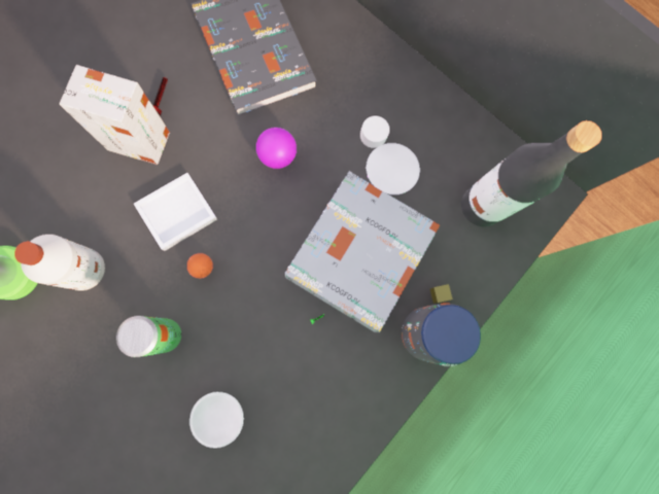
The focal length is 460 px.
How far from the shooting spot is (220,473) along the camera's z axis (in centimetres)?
69.9

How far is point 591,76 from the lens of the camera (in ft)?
2.227

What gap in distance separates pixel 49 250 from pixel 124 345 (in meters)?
0.165

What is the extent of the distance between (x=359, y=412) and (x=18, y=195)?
0.666 m

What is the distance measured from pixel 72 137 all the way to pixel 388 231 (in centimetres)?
56.1

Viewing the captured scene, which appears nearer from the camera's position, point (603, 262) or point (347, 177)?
point (347, 177)

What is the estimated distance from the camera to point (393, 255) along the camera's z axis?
0.720m

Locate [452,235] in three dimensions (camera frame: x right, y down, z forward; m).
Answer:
(0.214, -0.021, 0.793)

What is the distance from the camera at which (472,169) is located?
81.7cm

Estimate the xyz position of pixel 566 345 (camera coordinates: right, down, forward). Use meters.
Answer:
(0.372, 0.154, 0.713)

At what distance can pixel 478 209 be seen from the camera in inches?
29.33

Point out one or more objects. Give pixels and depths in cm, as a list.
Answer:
- cylinder (374, 132): 78.9 cm
- ball (200, 266): 71.5 cm
- block (441, 293): 74.7 cm
- coaster (392, 169): 80.3 cm

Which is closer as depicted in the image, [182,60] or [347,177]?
[347,177]

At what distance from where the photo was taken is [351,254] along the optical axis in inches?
28.19

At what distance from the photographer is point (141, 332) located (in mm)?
600

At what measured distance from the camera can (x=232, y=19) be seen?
81.6 centimetres

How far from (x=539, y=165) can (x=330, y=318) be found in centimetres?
38.7

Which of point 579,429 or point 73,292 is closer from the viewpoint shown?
point 579,429
